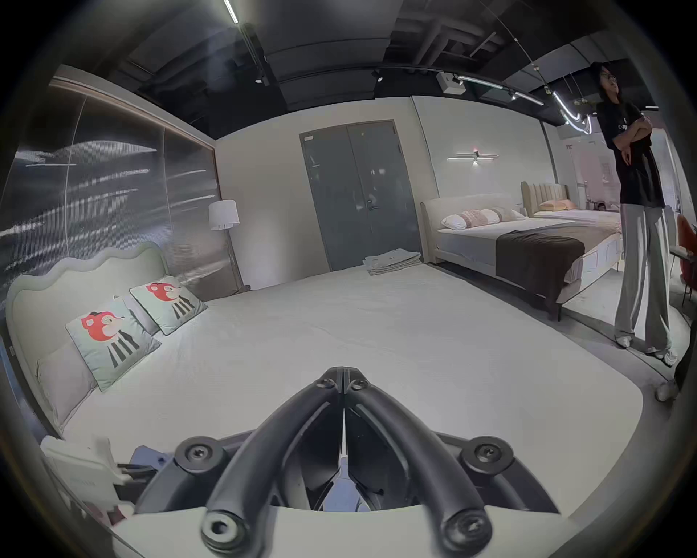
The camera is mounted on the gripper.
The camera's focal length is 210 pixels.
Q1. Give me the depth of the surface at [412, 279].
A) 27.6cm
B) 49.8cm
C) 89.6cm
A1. C)

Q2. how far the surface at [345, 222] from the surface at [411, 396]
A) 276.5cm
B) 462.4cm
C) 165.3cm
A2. A)

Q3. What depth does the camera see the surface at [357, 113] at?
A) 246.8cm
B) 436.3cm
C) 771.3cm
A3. A)

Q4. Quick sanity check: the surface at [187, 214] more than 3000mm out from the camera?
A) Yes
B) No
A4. B)

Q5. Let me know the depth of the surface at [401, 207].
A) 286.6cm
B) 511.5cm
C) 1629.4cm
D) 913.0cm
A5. A)

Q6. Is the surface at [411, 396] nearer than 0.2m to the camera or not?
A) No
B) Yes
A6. A)

